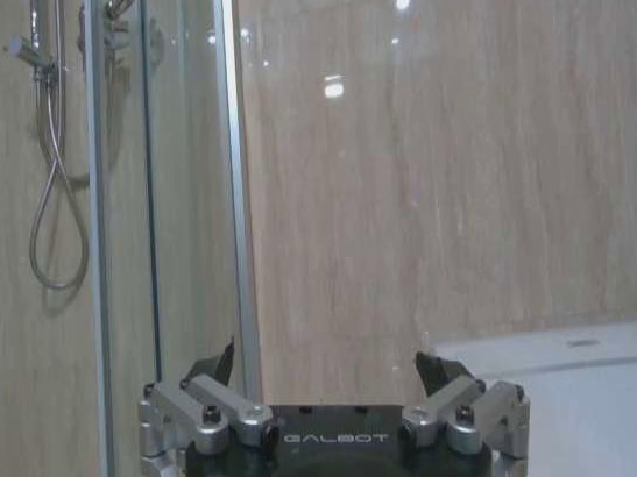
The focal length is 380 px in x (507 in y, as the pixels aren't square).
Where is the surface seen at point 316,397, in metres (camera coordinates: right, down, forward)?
(-0.007, 0.255, 0.806)

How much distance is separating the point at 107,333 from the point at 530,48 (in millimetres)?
930

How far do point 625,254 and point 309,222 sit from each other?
661 millimetres

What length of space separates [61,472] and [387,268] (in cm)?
84.2

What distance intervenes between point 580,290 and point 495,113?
13.06 inches

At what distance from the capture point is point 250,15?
3.105 ft

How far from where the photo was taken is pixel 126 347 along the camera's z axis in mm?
463

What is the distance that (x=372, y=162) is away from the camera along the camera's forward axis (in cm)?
86.4

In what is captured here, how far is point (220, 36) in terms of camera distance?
0.898m

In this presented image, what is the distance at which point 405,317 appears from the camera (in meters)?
0.812

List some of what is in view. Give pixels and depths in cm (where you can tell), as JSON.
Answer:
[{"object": "toilet lid", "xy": [594, 408]}, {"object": "tiled wall", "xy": [448, 169], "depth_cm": 84.7}]

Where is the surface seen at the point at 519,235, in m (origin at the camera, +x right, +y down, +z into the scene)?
(0.429, -0.005, 0.814)

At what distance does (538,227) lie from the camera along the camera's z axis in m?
0.812

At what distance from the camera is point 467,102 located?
2.824 feet

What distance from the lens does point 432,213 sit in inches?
32.96
